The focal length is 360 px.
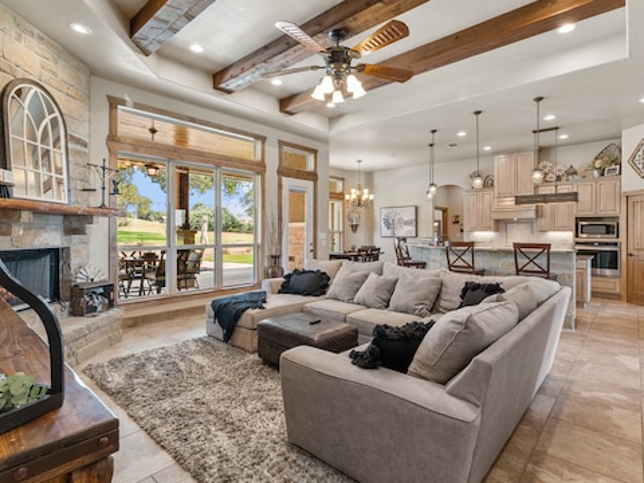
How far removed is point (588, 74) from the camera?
159 inches

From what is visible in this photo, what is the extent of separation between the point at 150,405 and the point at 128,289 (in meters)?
2.74

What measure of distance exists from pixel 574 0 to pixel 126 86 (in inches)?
196

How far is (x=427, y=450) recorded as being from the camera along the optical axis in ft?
4.95

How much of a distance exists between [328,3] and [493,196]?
20.7 ft

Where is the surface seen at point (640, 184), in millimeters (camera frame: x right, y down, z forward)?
(5421, -976, 6002)

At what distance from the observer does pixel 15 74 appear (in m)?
3.17

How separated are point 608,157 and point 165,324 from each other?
27.2 feet

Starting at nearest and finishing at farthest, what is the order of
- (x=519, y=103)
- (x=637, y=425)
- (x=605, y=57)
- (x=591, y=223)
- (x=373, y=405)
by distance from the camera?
1. (x=373, y=405)
2. (x=637, y=425)
3. (x=605, y=57)
4. (x=519, y=103)
5. (x=591, y=223)

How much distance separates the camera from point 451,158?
9.02 meters

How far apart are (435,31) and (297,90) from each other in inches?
90.9

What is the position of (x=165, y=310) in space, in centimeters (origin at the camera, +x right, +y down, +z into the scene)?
(-219, 96, 511)

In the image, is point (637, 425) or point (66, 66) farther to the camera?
point (66, 66)

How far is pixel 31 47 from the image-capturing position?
3.31 metres

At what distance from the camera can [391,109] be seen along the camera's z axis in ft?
18.8

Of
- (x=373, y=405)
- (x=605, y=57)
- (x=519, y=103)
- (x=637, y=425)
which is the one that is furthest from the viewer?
(x=519, y=103)

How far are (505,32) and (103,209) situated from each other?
454 centimetres

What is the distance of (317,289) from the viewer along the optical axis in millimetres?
4530

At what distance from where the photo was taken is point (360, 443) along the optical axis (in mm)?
1746

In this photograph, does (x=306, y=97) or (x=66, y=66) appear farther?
(x=306, y=97)

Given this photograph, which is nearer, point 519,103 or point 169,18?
point 169,18

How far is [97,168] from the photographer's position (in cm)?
433

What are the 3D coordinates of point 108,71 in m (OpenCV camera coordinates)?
(-2.53, -2.01, 4.24)
